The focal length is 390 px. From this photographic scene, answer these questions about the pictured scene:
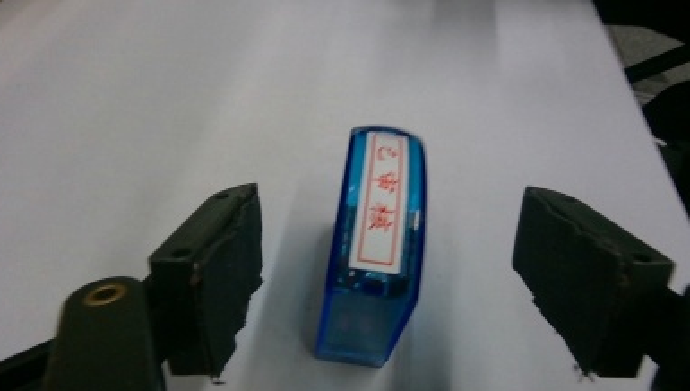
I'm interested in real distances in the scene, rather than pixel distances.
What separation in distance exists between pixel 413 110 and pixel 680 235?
0.411 ft

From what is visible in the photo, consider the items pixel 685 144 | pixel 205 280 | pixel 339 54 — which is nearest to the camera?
pixel 205 280

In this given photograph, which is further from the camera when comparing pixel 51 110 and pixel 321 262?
pixel 51 110

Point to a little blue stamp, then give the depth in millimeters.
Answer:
(373, 243), 76 millimeters

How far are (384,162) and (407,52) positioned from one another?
0.145m

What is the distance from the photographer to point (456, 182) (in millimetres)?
162

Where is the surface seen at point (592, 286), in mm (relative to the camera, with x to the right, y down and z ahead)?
(46, 17, 71)

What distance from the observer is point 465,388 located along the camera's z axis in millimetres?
116

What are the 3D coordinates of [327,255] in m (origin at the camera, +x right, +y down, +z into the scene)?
(-0.006, 0.021, 0.137)

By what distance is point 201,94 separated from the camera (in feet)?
0.582

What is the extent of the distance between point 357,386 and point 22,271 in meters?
0.110

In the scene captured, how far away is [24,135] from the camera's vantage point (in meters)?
0.154

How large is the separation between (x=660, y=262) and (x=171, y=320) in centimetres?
8.3

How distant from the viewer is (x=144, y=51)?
19.1cm

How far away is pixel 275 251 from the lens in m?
0.136

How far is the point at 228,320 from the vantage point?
0.251ft

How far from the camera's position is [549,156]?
177 millimetres

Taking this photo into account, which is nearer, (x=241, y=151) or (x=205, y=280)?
(x=205, y=280)
